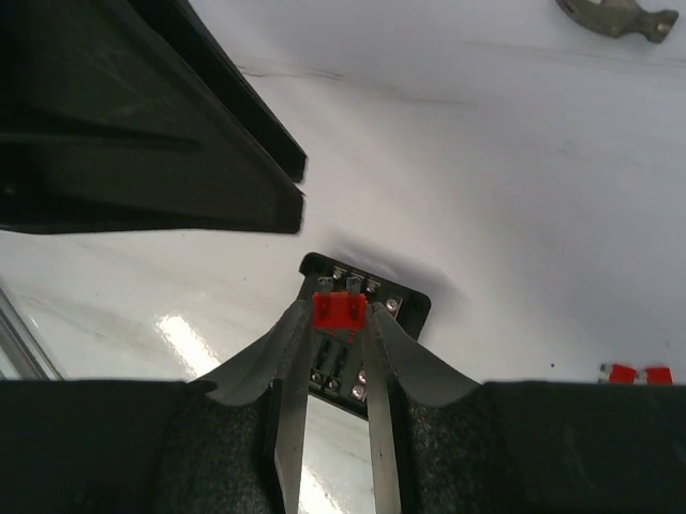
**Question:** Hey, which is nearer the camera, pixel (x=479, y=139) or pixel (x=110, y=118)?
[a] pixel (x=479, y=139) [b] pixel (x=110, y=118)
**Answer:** b

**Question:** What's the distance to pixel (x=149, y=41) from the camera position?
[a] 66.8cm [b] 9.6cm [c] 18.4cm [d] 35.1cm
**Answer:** b

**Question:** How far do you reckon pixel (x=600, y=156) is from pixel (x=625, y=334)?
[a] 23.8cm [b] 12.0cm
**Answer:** b

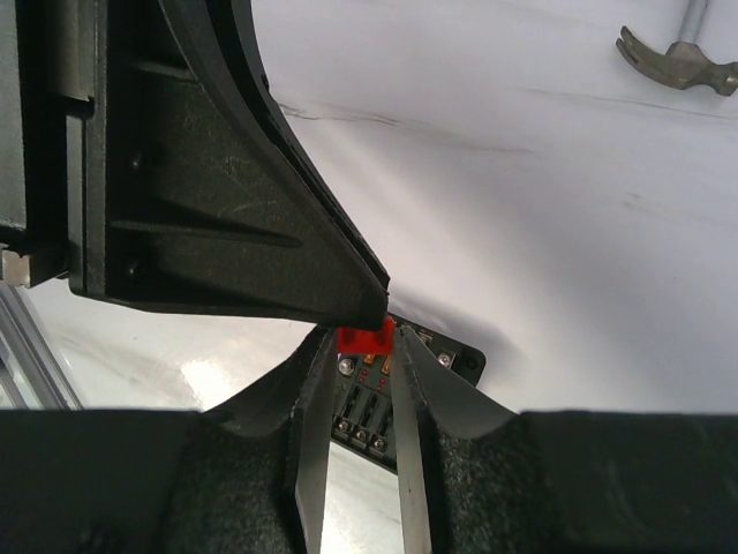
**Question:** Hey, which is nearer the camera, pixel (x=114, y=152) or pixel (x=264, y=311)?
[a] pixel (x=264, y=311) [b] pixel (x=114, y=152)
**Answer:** b

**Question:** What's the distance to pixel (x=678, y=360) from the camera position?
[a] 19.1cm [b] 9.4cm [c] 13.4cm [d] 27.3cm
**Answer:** d

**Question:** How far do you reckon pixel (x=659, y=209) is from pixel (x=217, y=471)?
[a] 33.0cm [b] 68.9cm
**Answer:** a

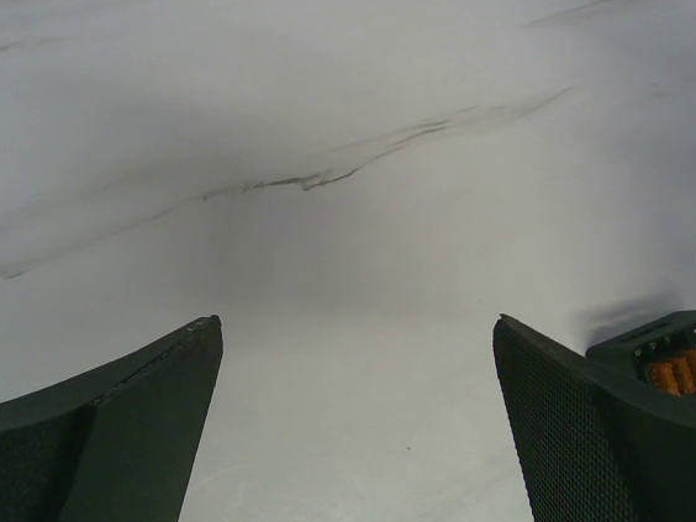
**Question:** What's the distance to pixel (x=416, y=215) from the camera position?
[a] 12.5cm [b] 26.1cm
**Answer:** b

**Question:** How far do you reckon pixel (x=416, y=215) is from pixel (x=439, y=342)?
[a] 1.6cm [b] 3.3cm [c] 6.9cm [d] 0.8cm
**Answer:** c

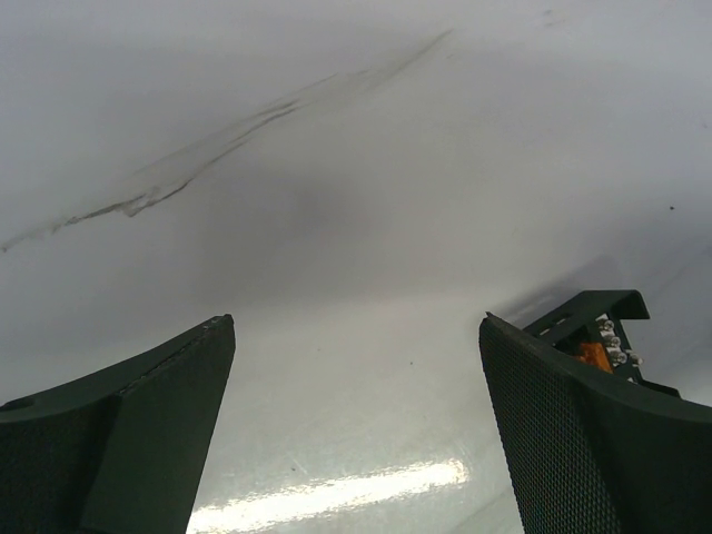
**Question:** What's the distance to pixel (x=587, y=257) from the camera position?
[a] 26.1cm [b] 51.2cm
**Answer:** a

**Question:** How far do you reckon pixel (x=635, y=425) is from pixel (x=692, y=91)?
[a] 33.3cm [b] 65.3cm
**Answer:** a

